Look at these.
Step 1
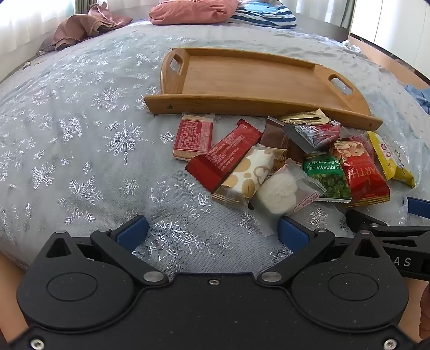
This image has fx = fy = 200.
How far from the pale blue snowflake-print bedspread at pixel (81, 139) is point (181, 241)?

6.6 inches

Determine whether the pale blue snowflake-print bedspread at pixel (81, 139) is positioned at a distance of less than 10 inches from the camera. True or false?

True

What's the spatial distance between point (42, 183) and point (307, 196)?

9.8 inches

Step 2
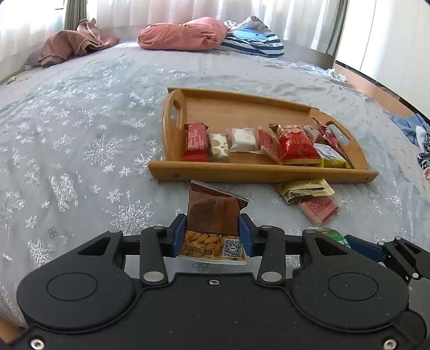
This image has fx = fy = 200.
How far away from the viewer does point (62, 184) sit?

7.3 inches

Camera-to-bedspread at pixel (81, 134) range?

10.4 inches

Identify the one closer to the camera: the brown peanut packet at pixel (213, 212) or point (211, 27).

The brown peanut packet at pixel (213, 212)

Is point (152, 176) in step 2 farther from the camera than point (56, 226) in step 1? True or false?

True

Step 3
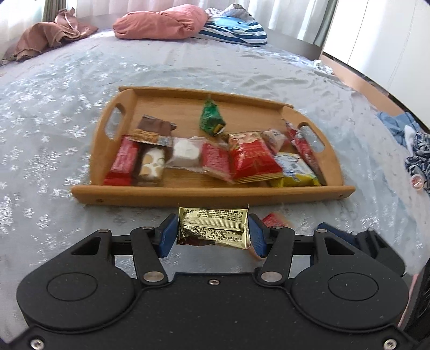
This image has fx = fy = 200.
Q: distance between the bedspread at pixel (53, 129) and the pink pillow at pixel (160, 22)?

34.0 inches

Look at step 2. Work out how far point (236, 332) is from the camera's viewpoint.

1.5 inches

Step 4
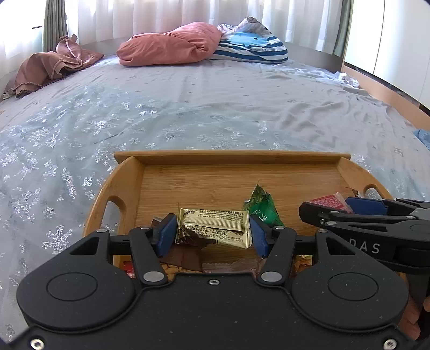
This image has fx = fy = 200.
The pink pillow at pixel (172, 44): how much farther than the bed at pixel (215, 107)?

13.2 inches

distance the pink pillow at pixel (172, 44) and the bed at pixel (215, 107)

22.4 inches

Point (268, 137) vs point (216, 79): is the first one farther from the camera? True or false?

False

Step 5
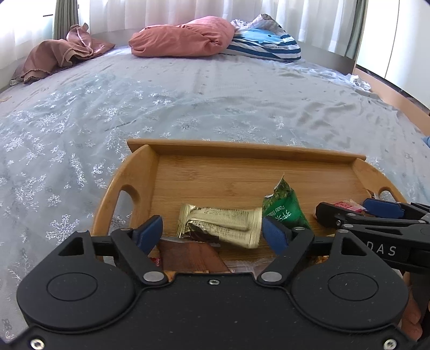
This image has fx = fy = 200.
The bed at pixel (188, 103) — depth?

14.5 inches

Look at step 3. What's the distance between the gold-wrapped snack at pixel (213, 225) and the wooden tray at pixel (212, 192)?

2.2 inches

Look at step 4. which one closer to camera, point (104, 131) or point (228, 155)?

Point (228, 155)

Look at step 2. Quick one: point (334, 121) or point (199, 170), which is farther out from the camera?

Point (334, 121)

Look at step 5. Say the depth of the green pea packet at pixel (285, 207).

6.3 inches

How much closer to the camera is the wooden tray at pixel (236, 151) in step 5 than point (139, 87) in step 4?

10.9 inches

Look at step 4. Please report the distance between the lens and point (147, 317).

1.6 inches

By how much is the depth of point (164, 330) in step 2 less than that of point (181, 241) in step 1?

3.7 inches

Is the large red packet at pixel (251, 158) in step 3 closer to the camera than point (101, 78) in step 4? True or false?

True

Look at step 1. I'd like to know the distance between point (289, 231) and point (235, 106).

6.6 inches

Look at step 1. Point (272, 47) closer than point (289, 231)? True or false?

False

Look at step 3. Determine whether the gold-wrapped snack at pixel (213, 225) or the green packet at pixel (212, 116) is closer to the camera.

The gold-wrapped snack

